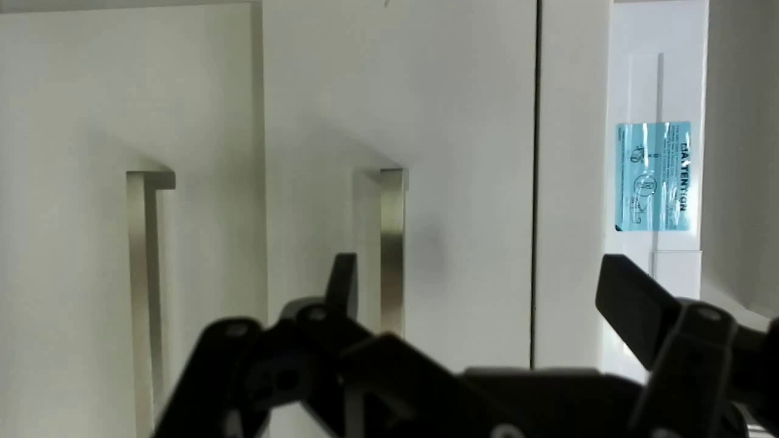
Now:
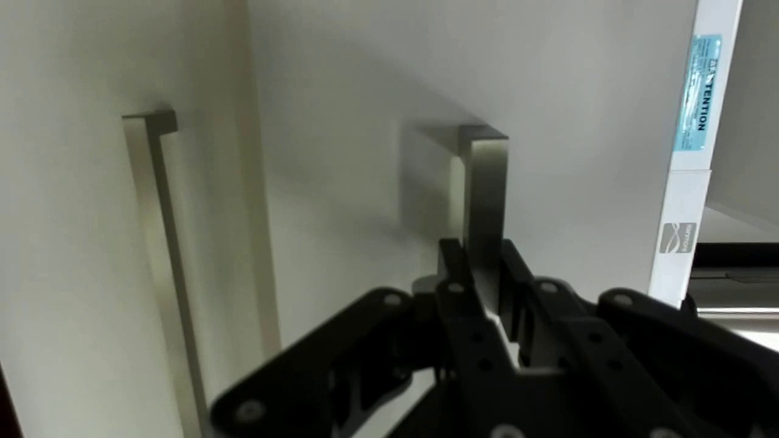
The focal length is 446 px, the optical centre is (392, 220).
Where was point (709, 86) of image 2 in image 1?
[685, 168]
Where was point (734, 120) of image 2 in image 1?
[763, 222]
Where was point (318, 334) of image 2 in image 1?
on the gripper
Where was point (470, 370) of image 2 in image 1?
on the gripper
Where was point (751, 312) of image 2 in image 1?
out of view
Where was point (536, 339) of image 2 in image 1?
on the gripper
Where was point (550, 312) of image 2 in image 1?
on the gripper
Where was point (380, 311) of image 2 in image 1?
on the gripper
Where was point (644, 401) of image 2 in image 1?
on the gripper
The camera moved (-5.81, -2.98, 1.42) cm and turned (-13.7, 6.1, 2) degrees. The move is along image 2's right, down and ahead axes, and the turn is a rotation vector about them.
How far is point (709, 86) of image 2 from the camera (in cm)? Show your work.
Same point in image 1: (685, 168)
Lens distortion: small
Without the rotation = (685, 168) rotated by (13.7, -6.1, -2) degrees = (632, 52)
Disparity in x = 632 - 709 = -77 px
Pixels from centre = 632 - 392 = 240 px
Depth = (focal length * move right - pixels from centre * move ahead) / disparity = (446 * (-5.81) - 240 * 1.42) / (-77) = (-2591.26 - 340.8) / (-77) = -2932.06 / (-77) = 38.1 cm
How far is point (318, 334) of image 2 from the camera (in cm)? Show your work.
Same point in image 1: it moves with the camera, so can't triangulate
Depth by eye ≈ 10.5 cm
